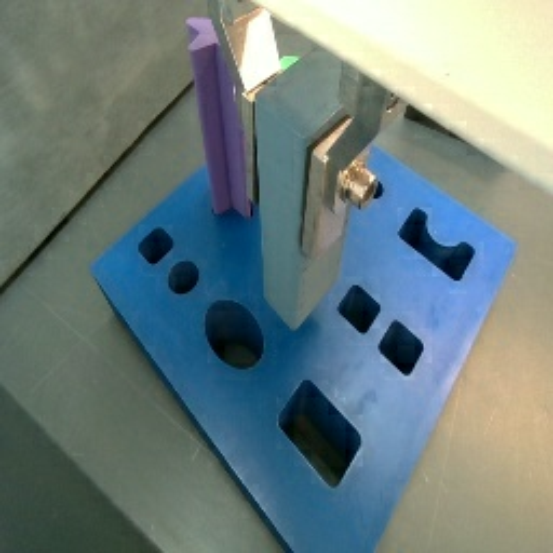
Roughly how far is point (158, 519) from point (303, 474) in the actual scene, in inches?
Answer:
Approx. 4.1 in.
Determine the additional camera distance of point (111, 407) over point (158, 519). Measure in inches.
Answer:
Approx. 1.3 in.
Point (197, 119): more than 10 in from the lens or not?
Answer:
Yep.
Please report the distance between the lens and point (109, 392). Measure in inches.
Answer:
Approx. 10.2 in.
What depth would a depth sensor at the camera report for point (538, 353), in inches?
Answer:
Approx. 10.5 in.
In this picture, how far from the camera is point (303, 474), in inches?
Answer:
Approx. 7.3 in.
Between point (109, 392) and point (197, 119), what's the distance, in inches?
Answer:
Approx. 10.2 in.
Depth to point (327, 342), please. Measure in inches.
Answer:
Approx. 8.7 in.
